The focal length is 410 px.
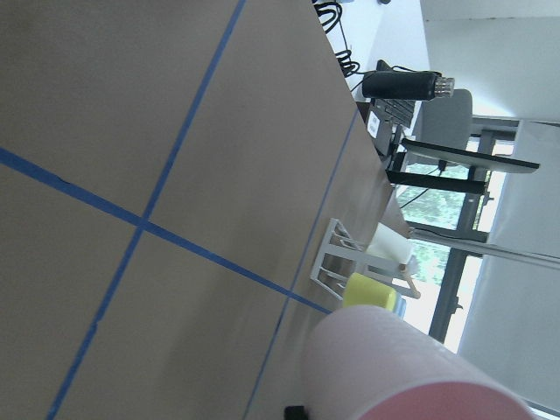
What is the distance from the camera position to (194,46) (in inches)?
17.68

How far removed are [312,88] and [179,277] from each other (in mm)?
421

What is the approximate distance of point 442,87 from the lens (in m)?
1.041

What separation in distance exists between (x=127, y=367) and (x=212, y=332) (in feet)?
0.562

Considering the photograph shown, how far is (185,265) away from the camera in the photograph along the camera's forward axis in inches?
20.78

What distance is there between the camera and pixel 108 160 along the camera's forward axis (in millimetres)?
384

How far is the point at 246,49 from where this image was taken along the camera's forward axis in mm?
534

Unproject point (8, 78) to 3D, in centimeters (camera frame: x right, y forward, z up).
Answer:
(-19.5, 29.0, 9.6)

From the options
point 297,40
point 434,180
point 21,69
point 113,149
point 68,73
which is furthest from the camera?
point 434,180

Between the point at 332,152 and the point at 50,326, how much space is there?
25.67 inches

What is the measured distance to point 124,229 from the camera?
16.55 inches

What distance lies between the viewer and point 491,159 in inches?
39.67

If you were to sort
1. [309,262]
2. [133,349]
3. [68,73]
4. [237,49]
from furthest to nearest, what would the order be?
[309,262] → [237,49] → [133,349] → [68,73]

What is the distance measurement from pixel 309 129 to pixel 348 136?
0.740 feet

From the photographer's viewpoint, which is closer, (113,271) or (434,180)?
(113,271)

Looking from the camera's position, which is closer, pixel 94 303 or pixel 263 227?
pixel 94 303

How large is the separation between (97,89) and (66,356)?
25.4 centimetres

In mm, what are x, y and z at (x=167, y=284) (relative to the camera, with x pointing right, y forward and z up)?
(-140, 504, -90)

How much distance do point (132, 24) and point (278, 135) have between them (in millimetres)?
328

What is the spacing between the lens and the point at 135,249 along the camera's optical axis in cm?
44.1

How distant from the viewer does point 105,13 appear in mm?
345

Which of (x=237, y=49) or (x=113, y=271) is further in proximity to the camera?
(x=237, y=49)

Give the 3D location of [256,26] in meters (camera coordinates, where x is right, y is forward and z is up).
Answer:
(-0.032, 0.544, 0.248)
